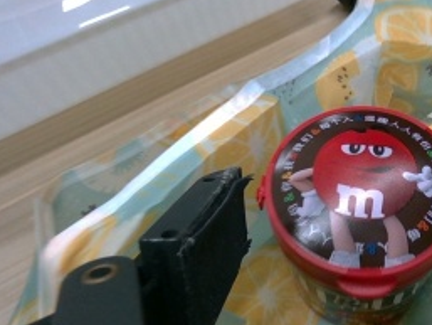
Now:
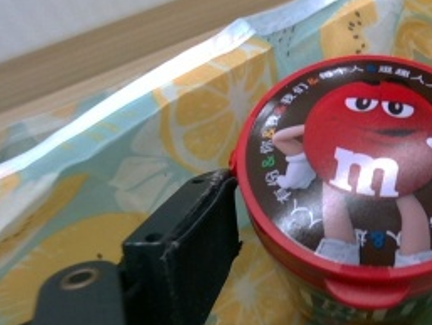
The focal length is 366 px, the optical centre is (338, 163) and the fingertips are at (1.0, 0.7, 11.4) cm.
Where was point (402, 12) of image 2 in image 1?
[380, 61]
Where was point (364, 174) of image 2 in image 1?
[359, 202]
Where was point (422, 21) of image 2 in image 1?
[398, 62]
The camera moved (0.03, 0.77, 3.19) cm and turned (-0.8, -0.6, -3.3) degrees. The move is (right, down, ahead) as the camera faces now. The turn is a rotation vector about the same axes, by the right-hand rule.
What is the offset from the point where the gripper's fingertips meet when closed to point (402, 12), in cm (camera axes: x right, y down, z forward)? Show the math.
Same point in image 1: (380, 61)
Lens distortion: small
With the camera's turn undone = (380, 61) rotated by (0.8, 0.6, 3.3) degrees = (390, 58)
Shift in y = 58 − 12 = 46 px
Pixels from centre = 58 − 163 = -105 px
Depth = (focal length × move down − pixels from centre × move ahead) / shift = (366 × 0.77 − (-105) × 3.19) / 46 = (281.82 − (-334.95)) / 46 = 616.77 / 46 = 13.4 cm
Right of the camera = (x − centre x) × depth / focal length = (402 − 338) × 13.4 / 366 = 2.3 cm
Down from the camera = (y − centre y) × depth / focal length = (12 − 163) × 13.4 / 366 = -5.5 cm
From the fingertips = (right, down, depth) − fingertips = (2.3, -5.5, 13.4) − (1.0, 0.7, 11.4) = (1.3, -6.2, 2.0) cm
Between the fingers? no
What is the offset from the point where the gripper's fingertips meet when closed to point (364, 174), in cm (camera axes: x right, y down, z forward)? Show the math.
Same point in image 1: (359, 202)
Lens distortion: small
With the camera's turn undone = (359, 202) rotated by (0.8, 0.6, 3.3) degrees = (361, 198)
Shift in y = 198 − 174 = 24 px
Pixels from centre = 198 − 163 = 35 px
Depth = (focal length × move down − pixels from centre × move ahead) / shift = (366 × 0.77 − 35 × 3.19) / 24 = (281.82 − 111.65) / 24 = 170.17 / 24 = 7.1 cm
Right of the camera = (x − centre x) × depth / focal length = (364 − 338) × 7.1 / 366 = 0.5 cm
Down from the camera = (y − centre y) × depth / focal length = (174 − 163) × 7.1 / 366 = 0.2 cm
From the fingertips = (right, down, depth) − fingertips = (0.5, 0.2, 7.1) − (1.0, 0.7, 11.4) = (-0.5, -0.5, -4.3) cm
Between the fingers? maybe
